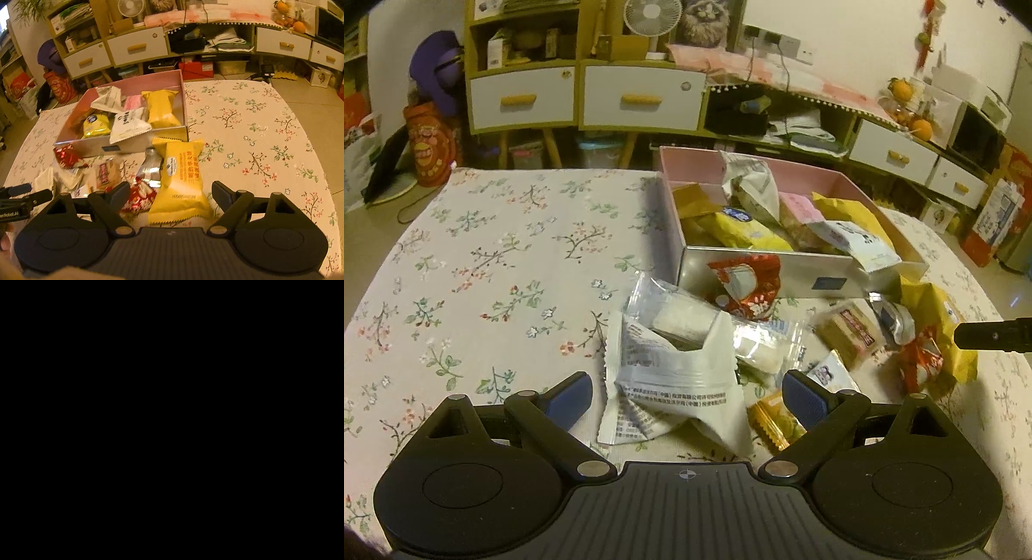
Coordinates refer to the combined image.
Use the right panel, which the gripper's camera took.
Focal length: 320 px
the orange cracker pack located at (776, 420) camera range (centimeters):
17
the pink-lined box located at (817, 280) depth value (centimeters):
24
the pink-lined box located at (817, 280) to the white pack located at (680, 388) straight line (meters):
0.15
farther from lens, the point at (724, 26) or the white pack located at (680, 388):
point at (724, 26)
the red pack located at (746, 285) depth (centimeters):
18
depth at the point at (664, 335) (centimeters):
20
